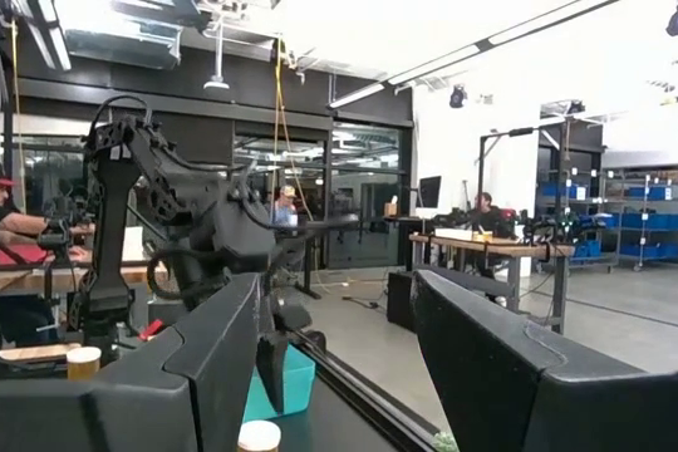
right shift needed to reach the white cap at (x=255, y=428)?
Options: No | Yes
No
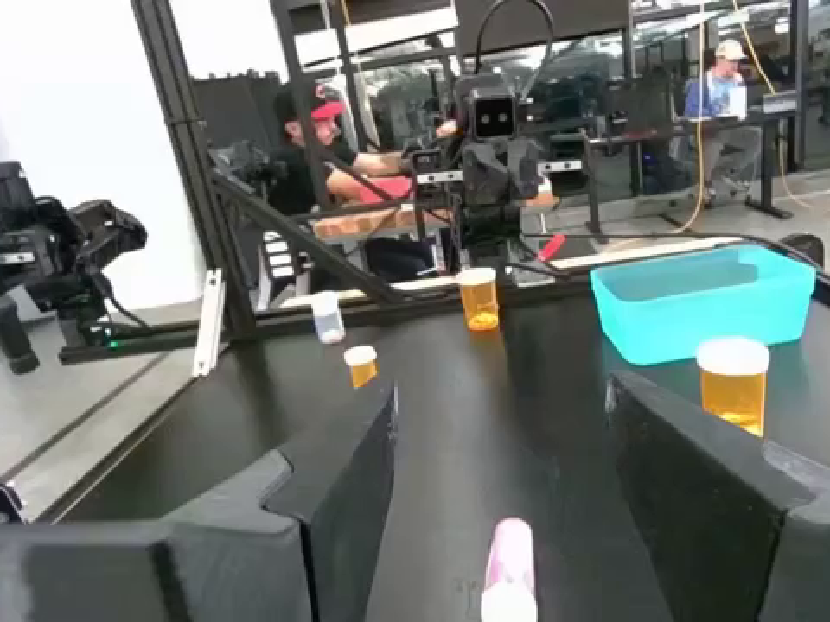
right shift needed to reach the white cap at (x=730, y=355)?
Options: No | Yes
Yes
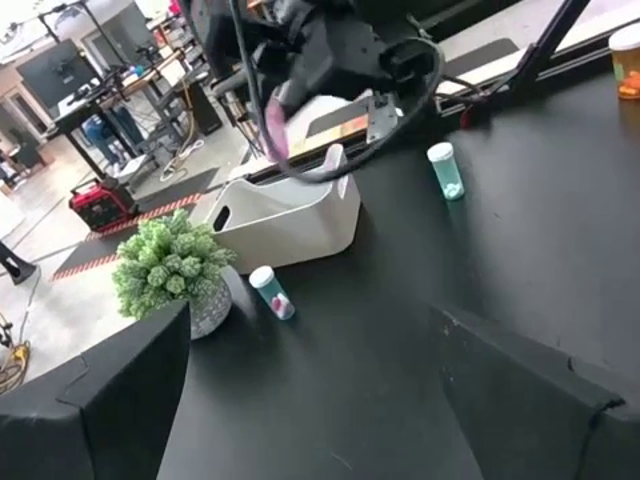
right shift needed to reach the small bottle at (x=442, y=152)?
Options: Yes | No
Yes
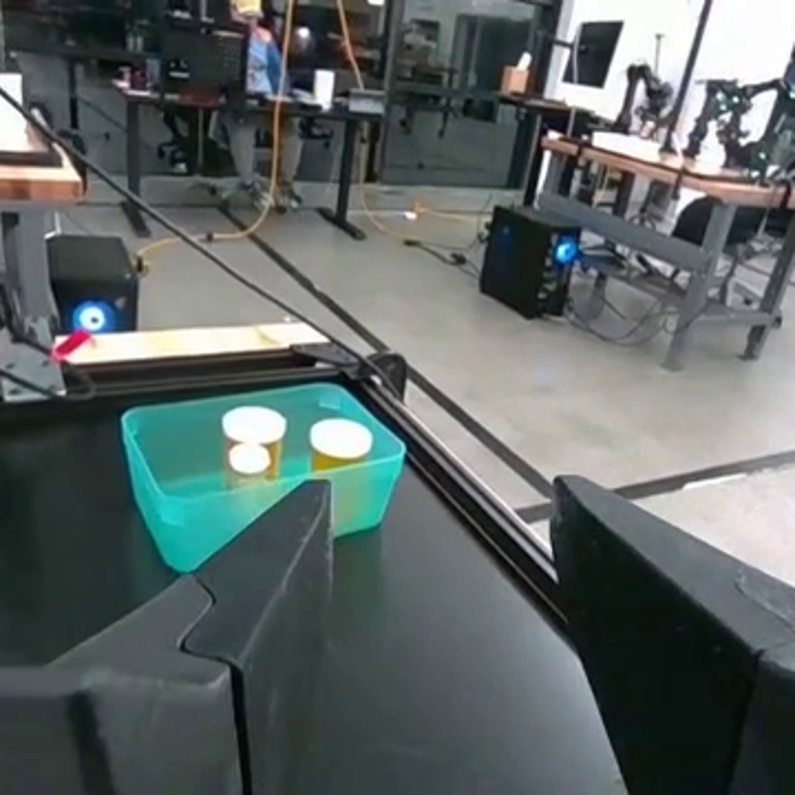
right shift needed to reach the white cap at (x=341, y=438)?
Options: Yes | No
No
